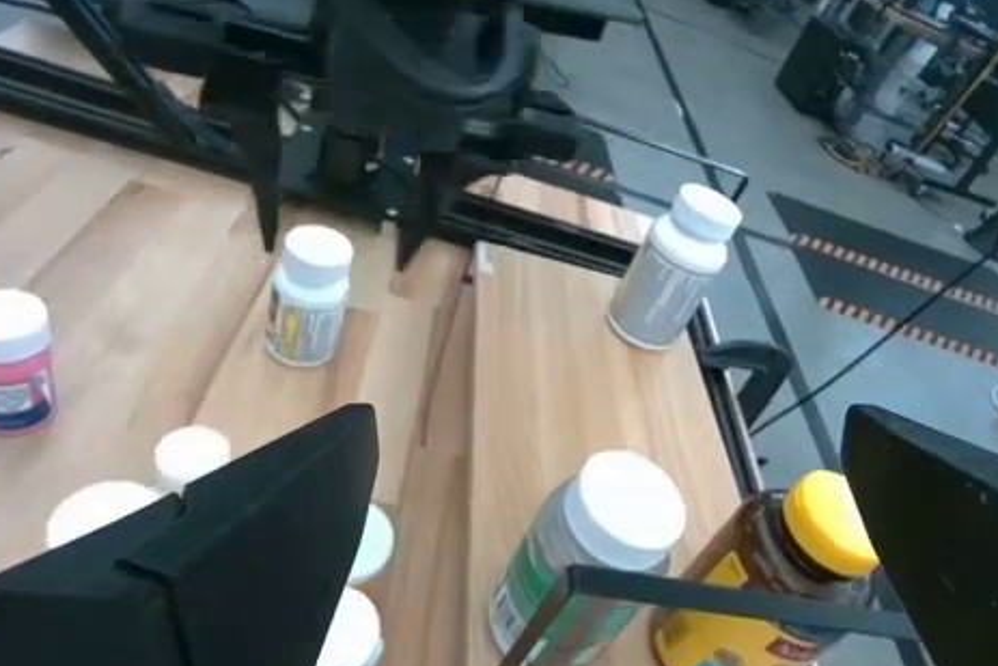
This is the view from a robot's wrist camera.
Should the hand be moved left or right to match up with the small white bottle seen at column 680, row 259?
right
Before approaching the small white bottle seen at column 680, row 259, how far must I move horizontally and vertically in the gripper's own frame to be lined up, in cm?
right by 8.5 cm, down by 9.6 cm
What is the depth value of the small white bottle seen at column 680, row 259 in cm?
about 53.7 cm
